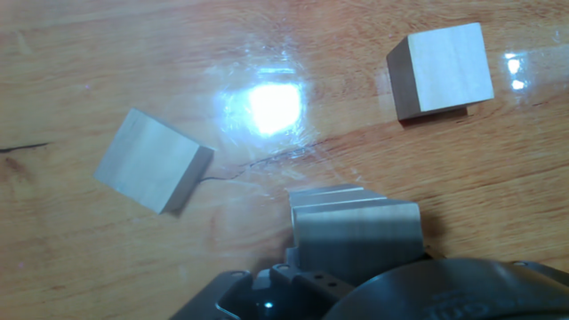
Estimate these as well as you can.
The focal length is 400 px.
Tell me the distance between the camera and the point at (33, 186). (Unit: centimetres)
35.7 centimetres
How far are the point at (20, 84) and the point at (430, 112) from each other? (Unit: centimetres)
35.7 centimetres
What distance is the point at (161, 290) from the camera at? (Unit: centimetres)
36.1 centimetres
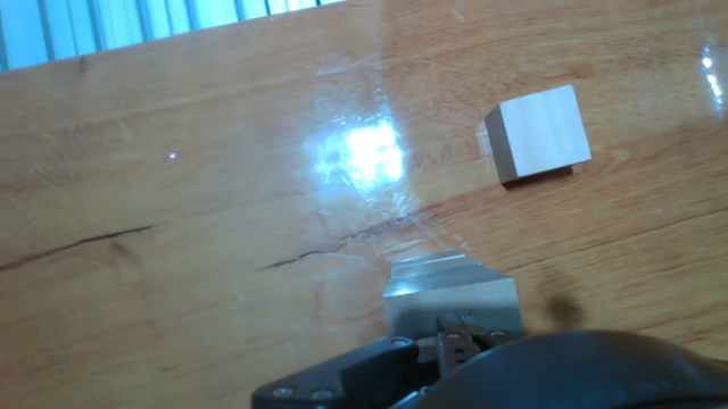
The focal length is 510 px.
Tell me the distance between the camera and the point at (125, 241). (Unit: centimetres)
46.3 centimetres
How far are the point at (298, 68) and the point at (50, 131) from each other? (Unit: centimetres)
23.2 centimetres
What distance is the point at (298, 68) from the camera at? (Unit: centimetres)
46.6 centimetres
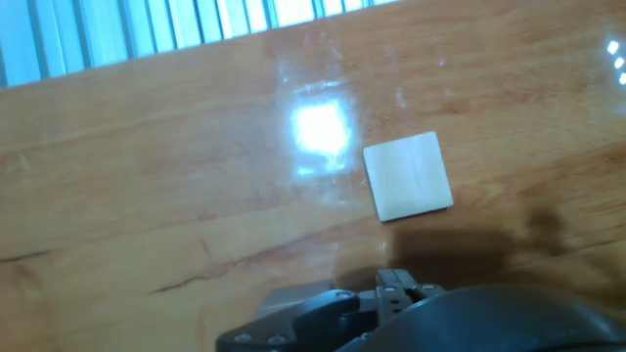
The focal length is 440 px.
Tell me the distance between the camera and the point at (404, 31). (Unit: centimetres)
40.4 centimetres
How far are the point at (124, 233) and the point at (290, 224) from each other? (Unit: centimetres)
15.9 centimetres
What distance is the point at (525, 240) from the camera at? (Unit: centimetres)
39.5 centimetres
